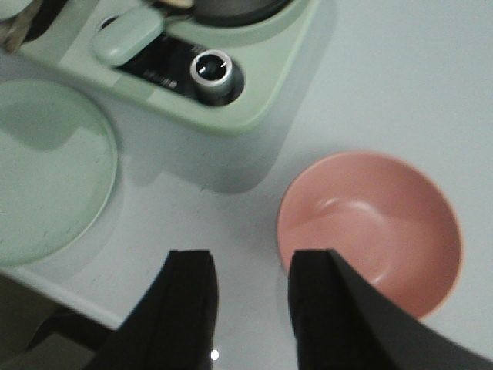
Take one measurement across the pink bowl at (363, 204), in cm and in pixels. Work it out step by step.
True span ≈ 13.3 cm
Edge pixels: (285, 194), (460, 257)
Span in pixels = √((460 - 285)² + (257 - 194)²) = 186 px
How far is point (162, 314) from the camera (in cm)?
8.5
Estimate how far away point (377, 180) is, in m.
0.332
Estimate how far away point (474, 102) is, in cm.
37.8
